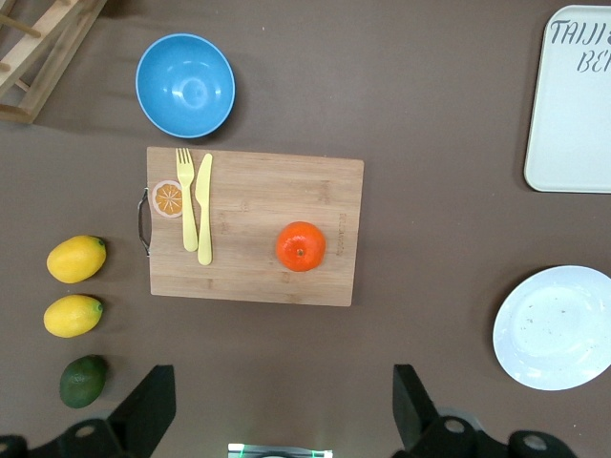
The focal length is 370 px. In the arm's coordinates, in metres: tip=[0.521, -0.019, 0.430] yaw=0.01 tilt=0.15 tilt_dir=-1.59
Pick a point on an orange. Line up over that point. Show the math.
Orange: at (300, 242)
Going straight down, the gripper lands at: (303, 208)
Gap right in the picture ≈ -0.003 m
Gap up in the picture ≈ -0.040 m
Picture right, in the arm's axes = (cos(yaw), sin(yaw)) = (cos(0.01), sin(0.01)) = (1.000, 0.010)
Picture up, in the arm's axes = (-sin(yaw), cos(yaw)) = (-0.010, 1.000)
Move = gap right * picture right + gap up * picture up = -0.003 * (1.000, 0.010) + (-0.040) * (-0.010, 1.000) = (-0.003, -0.040) m
Goal = tip + move = (0.521, -0.019) + (-0.003, -0.040) = (0.518, -0.059) m
Length of the move = sqrt((-0.003)^2 + (-0.040)^2) = 0.040 m
Lined up already (within 0.02 m)? 0.040 >= 0.02, so no
